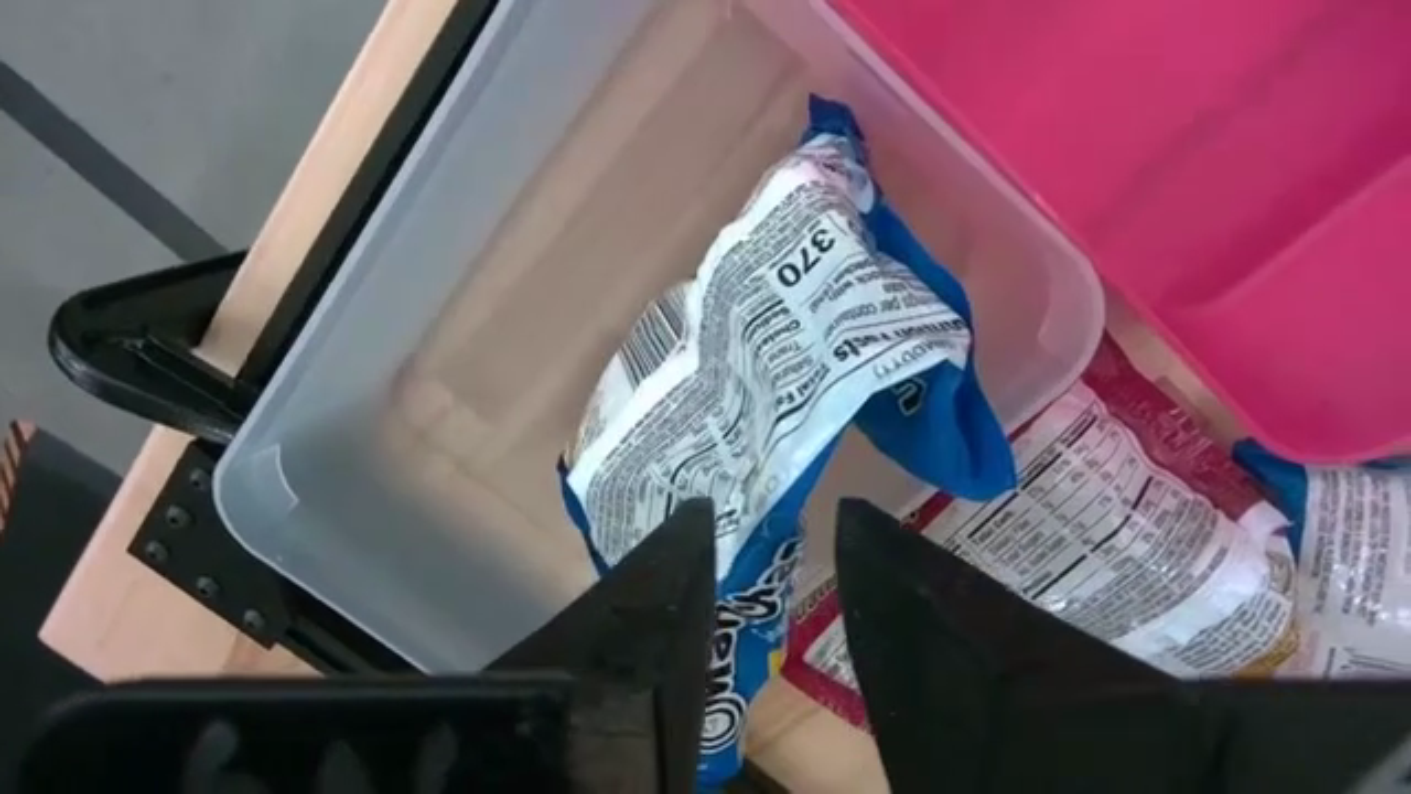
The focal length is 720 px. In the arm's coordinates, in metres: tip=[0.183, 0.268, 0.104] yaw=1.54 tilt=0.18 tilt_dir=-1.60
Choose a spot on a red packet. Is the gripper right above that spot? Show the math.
Red packet: at (1125, 550)
Where the gripper would land: (784, 492)
Gap right in the picture ≈ 0.080 m
Gap up in the picture ≈ -0.038 m
Picture right, in the arm's axes = (cos(yaw), sin(yaw)) = (cos(1.54), sin(1.54)) = (0.031, 1.000)
Picture up, in the arm's axes = (-sin(yaw), cos(yaw)) = (-1.000, 0.031)
Move = gap right × picture right + gap up × picture up = 0.080 × (0.031, 1.000) + (-0.038) × (-1.000, 0.031) = (0.040, 0.079) m
New position = tip + move = (0.183, 0.268) + (0.040, 0.079) = (0.223, 0.347) m
Length of the move = √(0.040² + 0.079²) = 0.089 m
Lined up (within 0.02 m)? 0.089 ≥ 0.02, so no
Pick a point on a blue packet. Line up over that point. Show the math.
Blue packet: at (770, 351)
Where the gripper would land: (784, 492)
Gap right in the picture ≈ -0.005 m
Gap up in the picture ≈ 0.020 m
Picture right, in the arm's axes = (cos(yaw), sin(yaw)) = (cos(1.54), sin(1.54)) = (0.031, 1.000)
Picture up, in the arm's axes = (-sin(yaw), cos(yaw)) = (-1.000, 0.031)
Move = gap right × picture right + gap up × picture up = -0.005 × (0.031, 1.000) + 0.020 × (-1.000, 0.031) = (-0.020, -0.004) m
New position = tip + move = (0.183, 0.268) + (-0.020, -0.004) = (0.163, 0.264) m
Length of the move = √((-0.020)² + (-0.004)²) = 0.02040 m
Already lined up (within 0.02 m)? 0.02040 ≥ 0.02, so no
